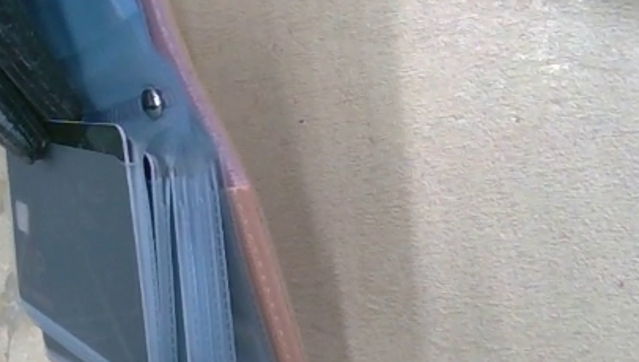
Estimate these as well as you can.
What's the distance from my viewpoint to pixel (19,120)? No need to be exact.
Close to 0.15 metres.
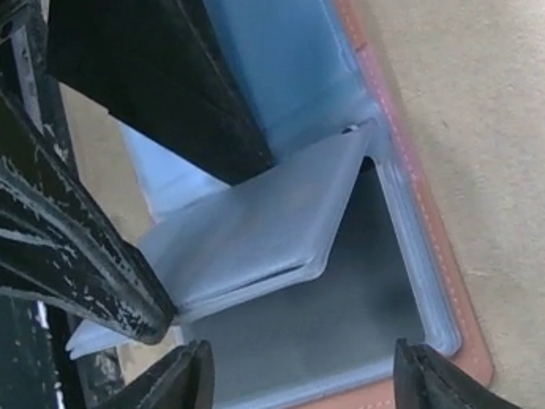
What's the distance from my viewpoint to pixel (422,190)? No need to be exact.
Close to 0.19 metres.
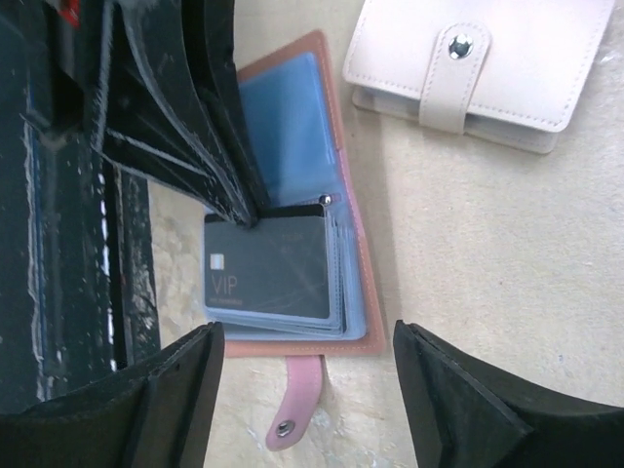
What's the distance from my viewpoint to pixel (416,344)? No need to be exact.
Close to 0.12 metres.
